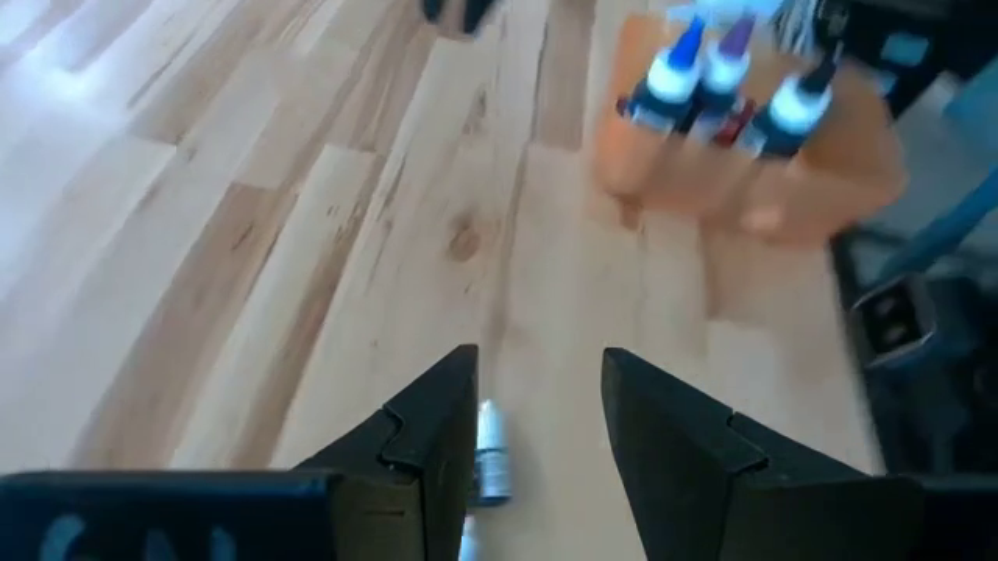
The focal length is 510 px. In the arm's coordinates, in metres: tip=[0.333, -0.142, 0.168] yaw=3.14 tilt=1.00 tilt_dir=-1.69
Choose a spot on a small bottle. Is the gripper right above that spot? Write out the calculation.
Small bottle: at (490, 471)
Going straight down, the gripper lands at: (465, 526)
Offset right in the picture ≈ 0.008 m
Offset up in the picture ≈ 0.019 m
Picture right, in the arm's axes = (cos(yaw), sin(yaw)) = (cos(3.14), sin(3.14)) = (-1.000, 0.002)
Picture up, in the arm's axes = (-sin(yaw), cos(yaw)) = (-0.002, -1.000)
Move = offset right × picture right + offset up × picture up = 0.008 × (-1.000, 0.002) + 0.019 × (-0.002, -1.000) = (-0.008, -0.019) m
New position = tip + move = (0.333, -0.142) + (-0.008, -0.019) = (0.325, -0.161) m
Distance to move = √((-0.008)² + (-0.019)²) = 0.021 m
Lined up (within 0.02 m)? 0.021 ≥ 0.02, so no
